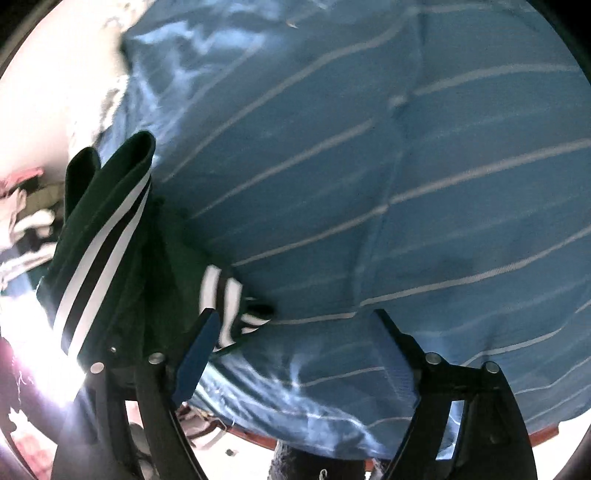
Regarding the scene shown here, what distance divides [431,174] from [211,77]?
0.257 metres

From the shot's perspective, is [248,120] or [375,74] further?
[248,120]

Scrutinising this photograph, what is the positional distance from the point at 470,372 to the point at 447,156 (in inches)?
5.27

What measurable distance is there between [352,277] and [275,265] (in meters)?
0.070

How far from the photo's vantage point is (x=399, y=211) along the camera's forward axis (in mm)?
148

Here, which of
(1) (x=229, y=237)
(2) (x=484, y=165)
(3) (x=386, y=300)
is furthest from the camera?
(1) (x=229, y=237)

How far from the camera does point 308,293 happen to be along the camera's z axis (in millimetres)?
195

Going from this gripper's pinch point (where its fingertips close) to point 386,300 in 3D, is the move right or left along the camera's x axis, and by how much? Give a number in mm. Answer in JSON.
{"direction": "right", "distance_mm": 67}

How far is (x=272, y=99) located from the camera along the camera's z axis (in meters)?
0.174

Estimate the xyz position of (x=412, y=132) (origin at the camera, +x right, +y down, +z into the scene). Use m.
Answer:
(0.081, -0.083, 0.131)

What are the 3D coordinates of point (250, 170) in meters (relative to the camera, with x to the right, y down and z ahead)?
(-0.043, -0.074, 0.200)

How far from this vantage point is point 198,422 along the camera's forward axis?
150.0 cm

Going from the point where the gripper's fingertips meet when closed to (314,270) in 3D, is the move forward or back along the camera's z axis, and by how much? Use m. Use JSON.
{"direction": "forward", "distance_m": 0.060}

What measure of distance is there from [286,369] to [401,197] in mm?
195

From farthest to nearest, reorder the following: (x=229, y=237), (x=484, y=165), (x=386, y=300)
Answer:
1. (x=229, y=237)
2. (x=386, y=300)
3. (x=484, y=165)

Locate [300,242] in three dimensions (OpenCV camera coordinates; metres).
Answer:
(0.003, -0.006, 0.190)

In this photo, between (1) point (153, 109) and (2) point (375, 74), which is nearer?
(2) point (375, 74)

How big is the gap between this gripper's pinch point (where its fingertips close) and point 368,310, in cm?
7.1

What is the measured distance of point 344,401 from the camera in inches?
7.55

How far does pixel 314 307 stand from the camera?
194 mm

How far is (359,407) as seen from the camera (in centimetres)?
18.5

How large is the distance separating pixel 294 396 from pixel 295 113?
0.922 ft

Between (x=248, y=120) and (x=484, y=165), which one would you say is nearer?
(x=484, y=165)

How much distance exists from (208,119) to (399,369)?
0.278 metres

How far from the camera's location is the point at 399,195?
146mm

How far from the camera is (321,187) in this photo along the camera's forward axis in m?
0.173

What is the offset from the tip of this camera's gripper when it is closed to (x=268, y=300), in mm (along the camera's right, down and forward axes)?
(-29, 12, 87)
